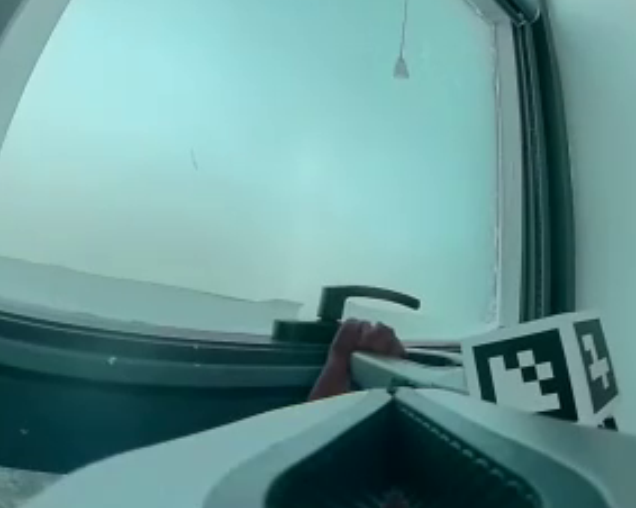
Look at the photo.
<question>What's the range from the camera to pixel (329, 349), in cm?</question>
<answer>It's roughly 32.7 centimetres from the lens.</answer>
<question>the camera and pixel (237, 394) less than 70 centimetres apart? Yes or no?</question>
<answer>yes</answer>
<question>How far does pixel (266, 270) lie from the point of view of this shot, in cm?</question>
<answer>About 35.8 centimetres.</answer>
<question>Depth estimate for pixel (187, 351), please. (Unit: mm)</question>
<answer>It's about 257 millimetres away.</answer>
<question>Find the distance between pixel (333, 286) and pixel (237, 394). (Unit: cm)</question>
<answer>About 14.7 centimetres.</answer>
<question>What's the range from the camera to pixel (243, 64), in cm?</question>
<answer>That's 35.4 centimetres.</answer>
